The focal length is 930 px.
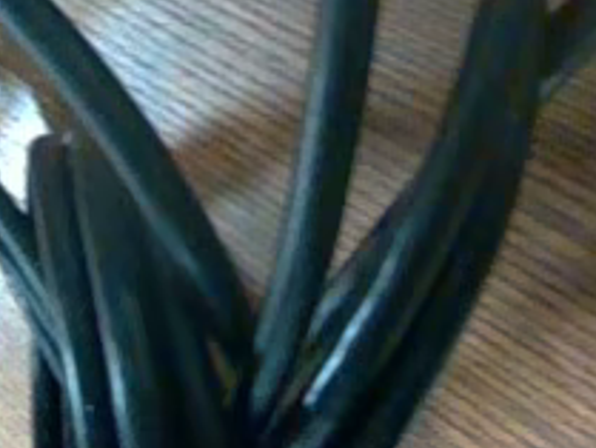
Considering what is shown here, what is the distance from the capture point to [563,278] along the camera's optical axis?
0.416 feet

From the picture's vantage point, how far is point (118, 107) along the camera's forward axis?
89 millimetres

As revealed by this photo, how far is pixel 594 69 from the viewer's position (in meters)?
0.120

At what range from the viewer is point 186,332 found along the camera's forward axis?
91 mm

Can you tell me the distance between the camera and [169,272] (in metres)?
0.092

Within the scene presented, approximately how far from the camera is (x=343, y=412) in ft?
0.304

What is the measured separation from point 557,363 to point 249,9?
69mm

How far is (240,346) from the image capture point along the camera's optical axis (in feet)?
0.307

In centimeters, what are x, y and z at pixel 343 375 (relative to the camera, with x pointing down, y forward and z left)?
(1.5, 9.2, -0.4)

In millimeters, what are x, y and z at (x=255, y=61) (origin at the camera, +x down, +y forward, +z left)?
(-26, 146, 7)

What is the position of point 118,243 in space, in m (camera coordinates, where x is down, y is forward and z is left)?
(0.002, 0.091, 0.018)

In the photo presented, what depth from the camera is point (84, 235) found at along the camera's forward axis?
0.307 feet

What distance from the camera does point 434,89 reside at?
0.433ft

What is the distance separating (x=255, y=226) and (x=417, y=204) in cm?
6.4

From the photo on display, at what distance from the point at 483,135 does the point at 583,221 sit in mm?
41
